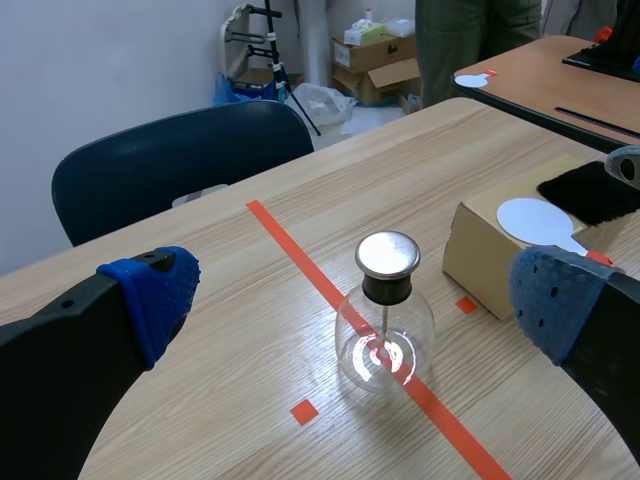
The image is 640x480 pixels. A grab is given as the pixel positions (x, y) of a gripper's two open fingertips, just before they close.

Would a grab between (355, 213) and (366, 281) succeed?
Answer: No

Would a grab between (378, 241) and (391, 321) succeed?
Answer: Yes

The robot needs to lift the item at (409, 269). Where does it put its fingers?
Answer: [[342, 273], [429, 282]]

